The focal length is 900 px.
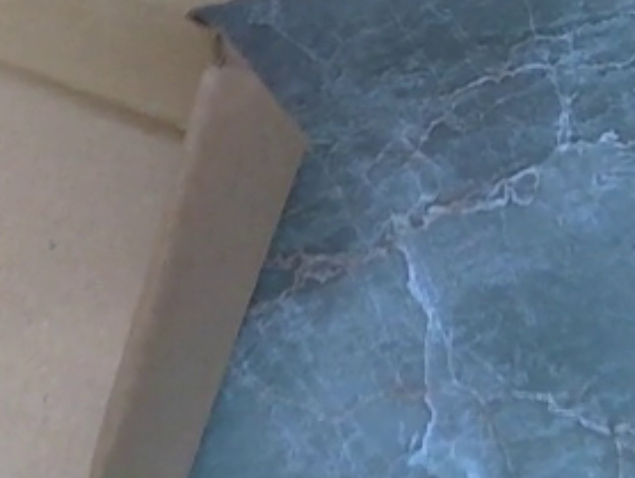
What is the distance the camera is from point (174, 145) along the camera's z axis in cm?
17.7

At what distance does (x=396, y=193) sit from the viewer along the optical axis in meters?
0.166

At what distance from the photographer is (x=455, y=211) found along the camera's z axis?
6.44 inches

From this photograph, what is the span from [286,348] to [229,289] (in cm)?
2.1

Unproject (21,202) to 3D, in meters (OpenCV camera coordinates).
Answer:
(-0.062, -0.008, 0.182)

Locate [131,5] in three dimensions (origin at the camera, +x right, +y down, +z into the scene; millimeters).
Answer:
(-38, -48, 182)

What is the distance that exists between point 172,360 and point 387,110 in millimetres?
64

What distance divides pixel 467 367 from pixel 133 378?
64mm

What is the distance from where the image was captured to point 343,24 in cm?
17.2

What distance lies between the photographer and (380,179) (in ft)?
0.548

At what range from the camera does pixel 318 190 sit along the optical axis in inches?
6.66

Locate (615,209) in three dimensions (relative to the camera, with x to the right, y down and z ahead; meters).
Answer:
(0.051, -0.005, 0.158)

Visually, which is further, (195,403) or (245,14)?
(245,14)

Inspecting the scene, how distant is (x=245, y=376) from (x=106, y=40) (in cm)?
7.5

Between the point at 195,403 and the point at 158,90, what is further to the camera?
the point at 158,90

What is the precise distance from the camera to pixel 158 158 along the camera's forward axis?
0.177m

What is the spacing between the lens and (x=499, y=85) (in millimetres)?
164

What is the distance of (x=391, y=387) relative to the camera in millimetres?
163

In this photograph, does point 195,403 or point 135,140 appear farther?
point 135,140

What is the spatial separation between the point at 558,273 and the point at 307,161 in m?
0.050

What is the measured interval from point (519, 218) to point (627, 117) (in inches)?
0.98
